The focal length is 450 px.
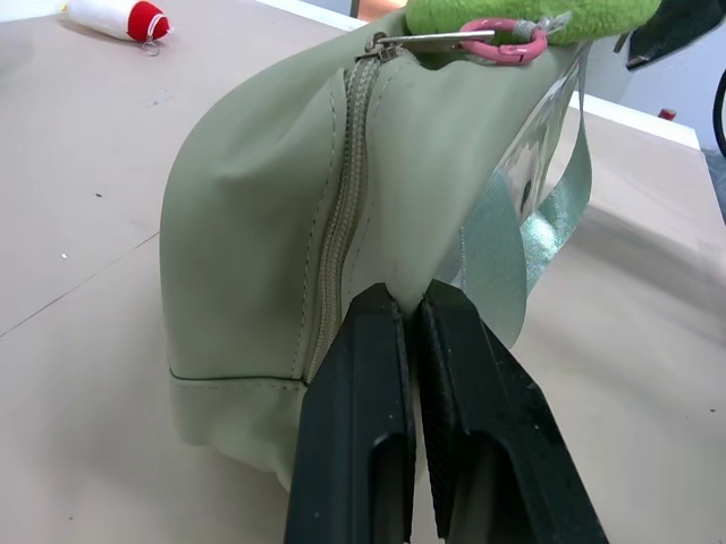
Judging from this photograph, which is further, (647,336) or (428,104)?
(647,336)

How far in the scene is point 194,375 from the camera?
0.129 m

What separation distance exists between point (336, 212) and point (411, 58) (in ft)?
0.124

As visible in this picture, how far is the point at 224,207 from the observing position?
10.3 centimetres

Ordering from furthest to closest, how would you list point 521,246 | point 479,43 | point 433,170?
point 521,246 → point 479,43 → point 433,170

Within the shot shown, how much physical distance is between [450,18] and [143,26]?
0.467 metres

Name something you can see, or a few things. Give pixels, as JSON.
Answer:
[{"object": "pink ring", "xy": [504, 47]}]

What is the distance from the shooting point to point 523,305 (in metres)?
0.139

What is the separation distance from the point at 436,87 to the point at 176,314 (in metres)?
0.086

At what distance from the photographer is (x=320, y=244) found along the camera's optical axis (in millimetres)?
108

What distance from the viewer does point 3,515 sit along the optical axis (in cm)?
15.7

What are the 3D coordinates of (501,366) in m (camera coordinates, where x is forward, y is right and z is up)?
(0.067, 0.020, -0.014)

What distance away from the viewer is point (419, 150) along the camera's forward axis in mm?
87

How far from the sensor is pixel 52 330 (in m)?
0.213

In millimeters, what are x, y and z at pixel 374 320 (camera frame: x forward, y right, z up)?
(77, 1, -8)

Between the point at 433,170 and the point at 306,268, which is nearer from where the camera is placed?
the point at 433,170

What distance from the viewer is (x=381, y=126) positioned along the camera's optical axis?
9.0cm

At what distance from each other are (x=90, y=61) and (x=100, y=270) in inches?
11.99
